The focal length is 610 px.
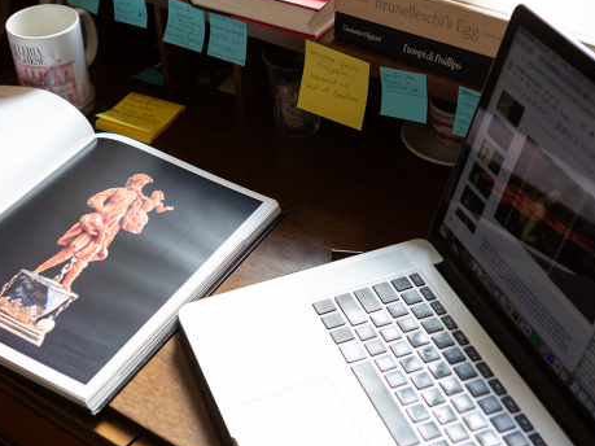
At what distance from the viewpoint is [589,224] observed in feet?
1.49

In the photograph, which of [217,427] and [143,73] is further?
[143,73]

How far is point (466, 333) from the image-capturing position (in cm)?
58

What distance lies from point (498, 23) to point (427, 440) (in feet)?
1.33

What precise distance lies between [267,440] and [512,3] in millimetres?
489

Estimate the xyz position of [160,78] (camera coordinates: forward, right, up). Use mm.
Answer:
(993, -228, 239)

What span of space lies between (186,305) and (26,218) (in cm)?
26

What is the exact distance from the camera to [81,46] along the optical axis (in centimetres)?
87

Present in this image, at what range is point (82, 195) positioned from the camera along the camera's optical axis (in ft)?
2.46

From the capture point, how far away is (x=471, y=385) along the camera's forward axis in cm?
54

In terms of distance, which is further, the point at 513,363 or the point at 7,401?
the point at 7,401

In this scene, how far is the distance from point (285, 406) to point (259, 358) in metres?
0.05

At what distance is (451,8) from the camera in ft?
2.09

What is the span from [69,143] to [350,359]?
49 cm

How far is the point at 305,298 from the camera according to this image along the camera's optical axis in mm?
609

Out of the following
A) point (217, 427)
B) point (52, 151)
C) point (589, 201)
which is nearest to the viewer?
point (589, 201)

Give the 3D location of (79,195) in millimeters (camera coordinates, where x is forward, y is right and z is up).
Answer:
(750, -274, 35)

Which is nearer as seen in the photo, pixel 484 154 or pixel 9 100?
pixel 484 154

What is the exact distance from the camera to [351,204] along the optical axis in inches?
31.0

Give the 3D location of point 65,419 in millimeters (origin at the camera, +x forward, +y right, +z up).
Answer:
(578, -225, -190)

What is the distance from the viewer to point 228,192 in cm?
76

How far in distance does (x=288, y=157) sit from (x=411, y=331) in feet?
1.18

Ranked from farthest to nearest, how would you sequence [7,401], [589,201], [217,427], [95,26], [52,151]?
[95,26]
[52,151]
[7,401]
[217,427]
[589,201]
